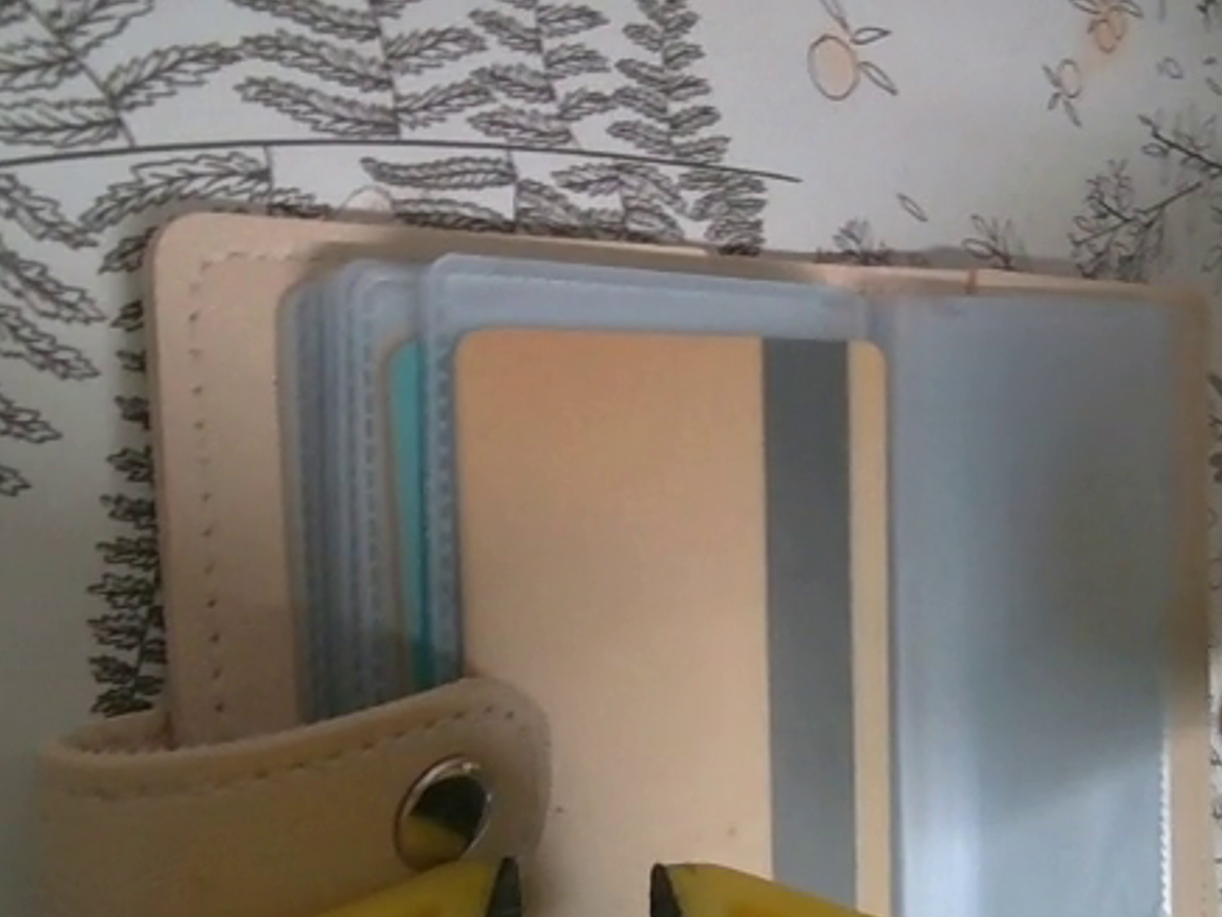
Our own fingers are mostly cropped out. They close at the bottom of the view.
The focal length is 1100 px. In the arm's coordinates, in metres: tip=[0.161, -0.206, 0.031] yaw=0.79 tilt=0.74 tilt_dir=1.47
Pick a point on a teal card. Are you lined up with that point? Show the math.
Teal card: at (413, 514)
Where the gripper would land if lowered vertically: (526, 880)
Error right in the image ≈ -0.010 m
Error up in the image ≈ 0.035 m
Image right, in the arm's axes = (cos(yaw), sin(yaw)) = (cos(0.79), sin(0.79)) = (0.704, 0.710)
Image up, in the arm's axes = (-sin(yaw), cos(yaw)) = (-0.710, 0.704)
Move = error right * image right + error up * image up = -0.010 * (0.704, 0.710) + 0.035 * (-0.710, 0.704) = (-0.032, 0.018) m
New position = tip + move = (0.161, -0.206) + (-0.032, 0.018) = (0.129, -0.188) m
Length of the move = sqrt((-0.032)^2 + 0.018^2) = 0.037 m
Lined up (within 0.02 m)? 0.037 >= 0.02, so no
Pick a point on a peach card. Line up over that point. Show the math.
Peach card: at (615, 598)
Where the gripper would land if lowered vertically: (526, 880)
Error right in the image ≈ 0.011 m
Error up in the image ≈ 0.026 m
Image right, in the arm's axes = (cos(yaw), sin(yaw)) = (cos(0.79), sin(0.79)) = (0.704, 0.710)
Image up, in the arm's axes = (-sin(yaw), cos(yaw)) = (-0.710, 0.704)
Move = error right * image right + error up * image up = 0.011 * (0.704, 0.710) + 0.026 * (-0.710, 0.704) = (-0.011, 0.026) m
New position = tip + move = (0.161, -0.206) + (-0.011, 0.026) = (0.150, -0.180) m
Length of the move = sqrt((-0.011)^2 + 0.026^2) = 0.028 m
Lined up before the move (within 0.02 m)? 0.028 >= 0.02, so no
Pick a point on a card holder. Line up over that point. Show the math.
Card holder: at (1035, 626)
Where the gripper would land if lowered vertically: (526, 880)
Error right in the image ≈ 0.085 m
Error up in the image ≈ 0.017 m
Image right, in the arm's axes = (cos(yaw), sin(yaw)) = (cos(0.79), sin(0.79)) = (0.704, 0.710)
Image up, in the arm's axes = (-sin(yaw), cos(yaw)) = (-0.710, 0.704)
Move = error right * image right + error up * image up = 0.085 * (0.704, 0.710) + 0.017 * (-0.710, 0.704) = (0.048, 0.072) m
New position = tip + move = (0.161, -0.206) + (0.048, 0.072) = (0.209, -0.134) m
Length of the move = sqrt(0.048^2 + 0.072^2) = 0.087 m
Lined up before the move (within 0.02 m)? 0.087 >= 0.02, so no
